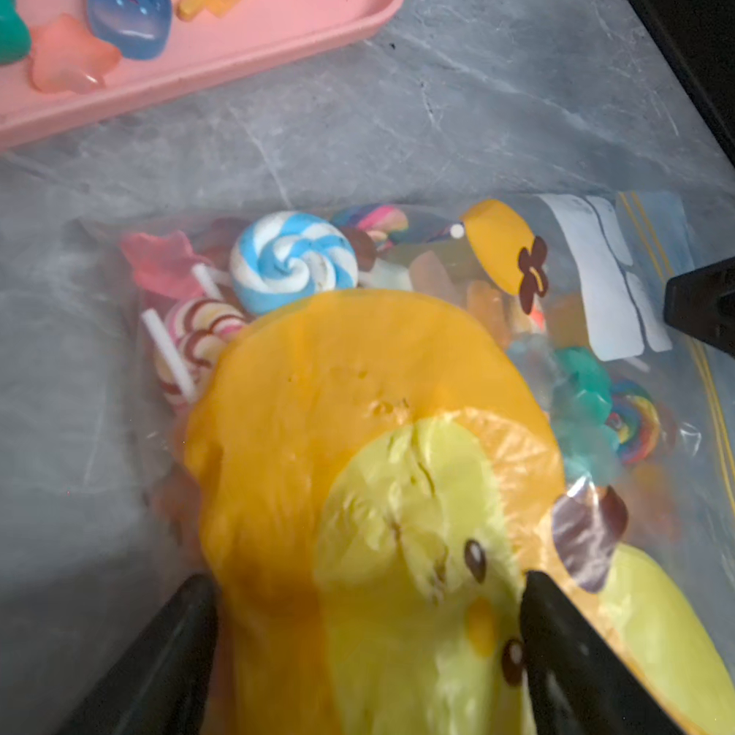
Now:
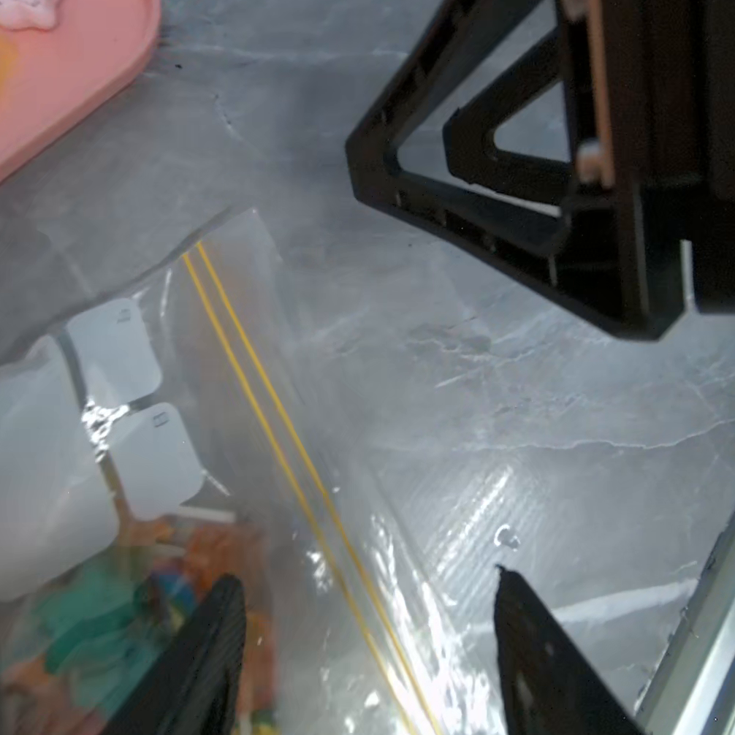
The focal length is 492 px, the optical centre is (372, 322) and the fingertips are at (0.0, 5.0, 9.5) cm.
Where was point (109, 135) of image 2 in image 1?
[329, 80]
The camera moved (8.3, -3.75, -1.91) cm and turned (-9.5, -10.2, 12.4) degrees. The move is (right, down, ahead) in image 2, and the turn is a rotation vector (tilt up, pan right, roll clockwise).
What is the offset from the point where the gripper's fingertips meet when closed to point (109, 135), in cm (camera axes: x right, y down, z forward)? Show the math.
In image 1: (329, 80)
Lens distortion: small
Corrected for the turn = (329, 80) rotated by (9.5, 10.2, -12.4) degrees = (351, -21)
Shift in x = 351 - 109 = 242 px
Pixels from centre = 351 - 372 = -21 px
Depth = (focal length * move right - pixels from centre * move ahead) / shift = (492 * 8.3 - (-21) * (-1.91)) / 242 = (4083.6 - 40.11) / 242 = 4043.49 / 242 = 16.7 cm
Right of the camera ≈ -8.9 cm
Down from the camera ≈ -5.9 cm
From the fingertips = (right, down, depth) - fingertips = (-8.9, -5.9, 16.7) - (0.0, 5.0, 9.5) = (-8.9, -10.9, 7.2) cm
Between the fingers? no
